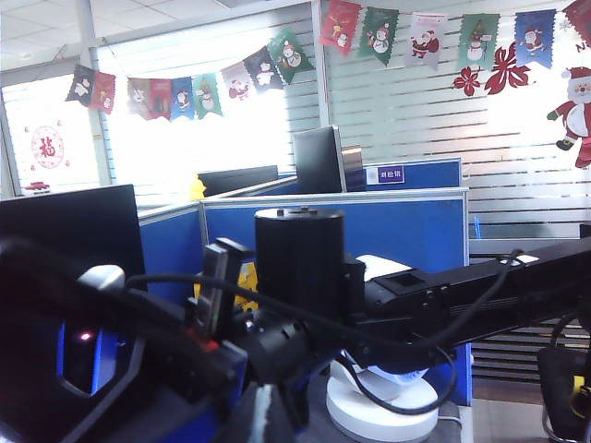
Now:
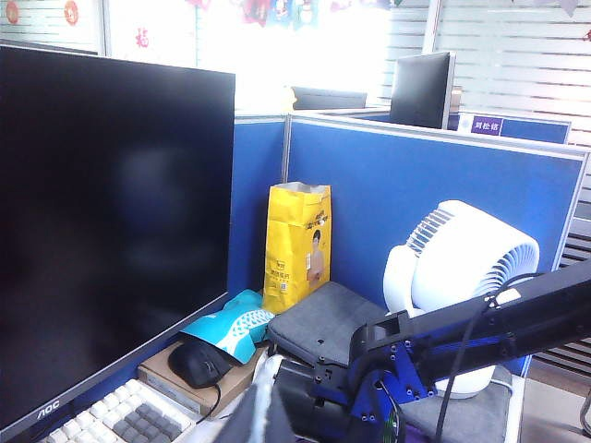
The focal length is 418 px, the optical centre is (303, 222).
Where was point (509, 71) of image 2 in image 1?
[397, 124]
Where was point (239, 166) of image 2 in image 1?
[158, 263]
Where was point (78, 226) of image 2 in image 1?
out of view
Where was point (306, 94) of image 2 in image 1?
[217, 178]
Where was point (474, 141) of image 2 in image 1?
[370, 199]
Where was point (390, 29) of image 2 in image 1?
[286, 105]
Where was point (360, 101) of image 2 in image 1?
[271, 173]
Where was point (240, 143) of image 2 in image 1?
[154, 241]
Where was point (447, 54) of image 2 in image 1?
[331, 128]
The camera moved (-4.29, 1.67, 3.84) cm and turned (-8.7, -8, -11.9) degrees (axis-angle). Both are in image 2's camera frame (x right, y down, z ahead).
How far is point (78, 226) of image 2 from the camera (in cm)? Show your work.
In image 1: out of view, so can't triangulate
Estimated depth ≈ 42.0 cm
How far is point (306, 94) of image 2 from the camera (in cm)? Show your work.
In image 1: (217, 178)
Lens distortion: small
Corrected for the turn = (217, 178) rotated by (8.7, 8, 11.9) degrees = (292, 103)
Shift in x = 292 − 306 = -14 px
Pixels from centre = 292 − 303 = -11 px
Depth = (focal length × move right − pixels from centre × move ahead) ÷ shift = (418 × (-4.29) − (-11) × 3.84) ÷ (-14) = (-1793.22 − (-42.24)) ÷ (-14) = -1750.98 ÷ (-14) = 125.1 cm
